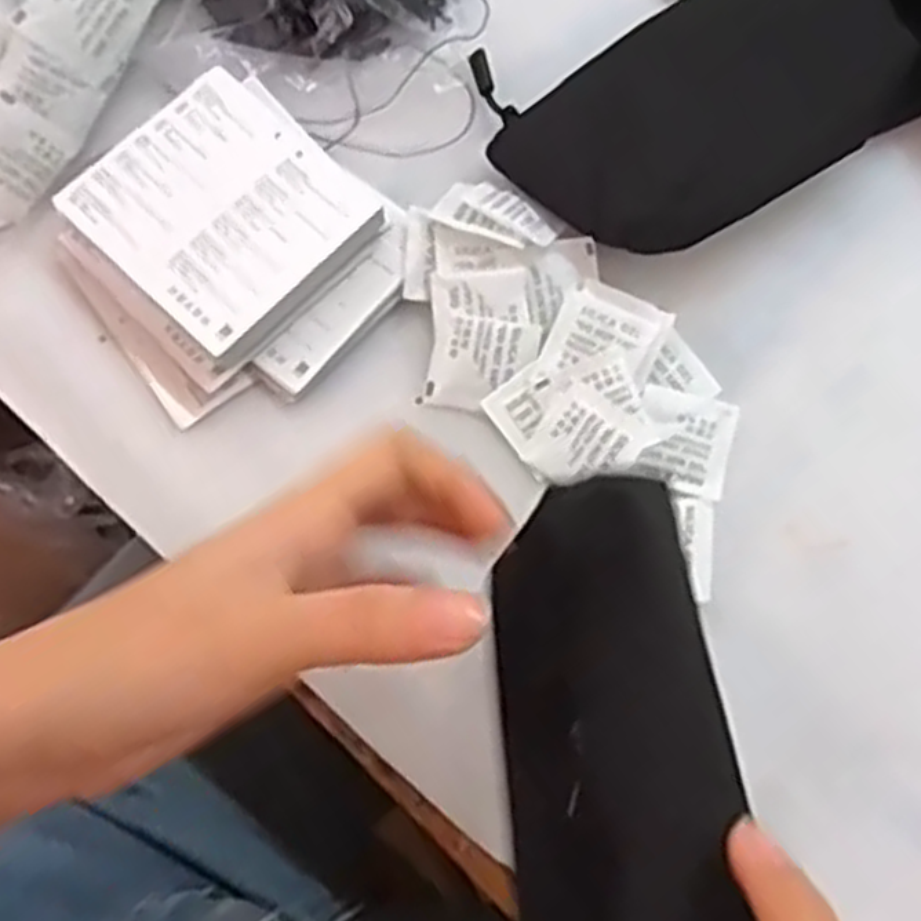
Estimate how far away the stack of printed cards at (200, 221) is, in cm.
43.4
